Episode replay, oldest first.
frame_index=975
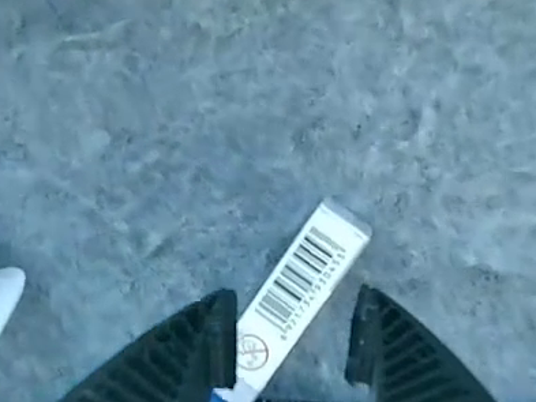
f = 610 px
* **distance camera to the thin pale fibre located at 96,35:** 182 mm
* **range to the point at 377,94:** 163 mm
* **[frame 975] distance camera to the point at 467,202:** 160 mm
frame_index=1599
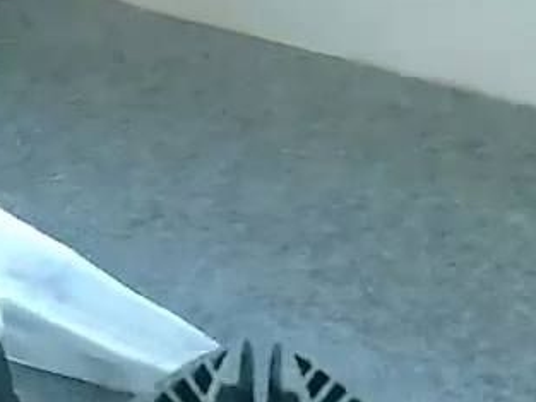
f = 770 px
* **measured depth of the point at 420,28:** 521 mm
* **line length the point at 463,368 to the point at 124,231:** 197 mm
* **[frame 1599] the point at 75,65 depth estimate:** 589 mm
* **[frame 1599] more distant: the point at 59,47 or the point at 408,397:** The point at 59,47
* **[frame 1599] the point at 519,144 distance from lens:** 459 mm
